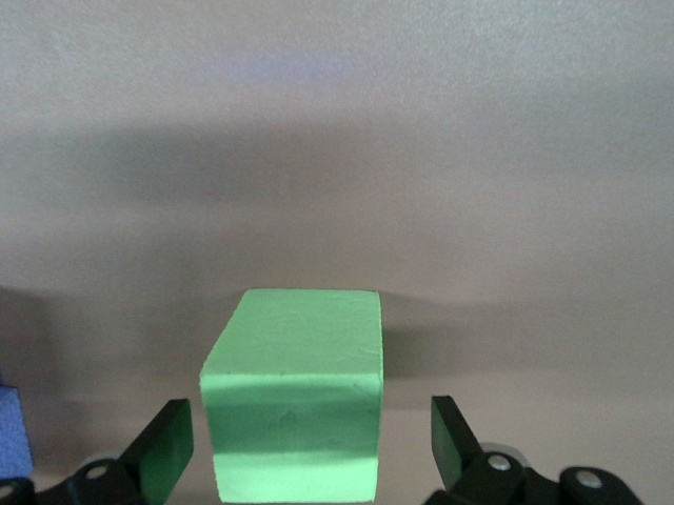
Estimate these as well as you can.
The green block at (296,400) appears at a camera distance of 125 mm.
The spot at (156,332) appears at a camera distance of 193 mm.
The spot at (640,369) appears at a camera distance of 191 mm.
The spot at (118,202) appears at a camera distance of 169 mm.
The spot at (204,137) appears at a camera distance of 158 mm.
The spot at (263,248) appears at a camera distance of 175 mm.
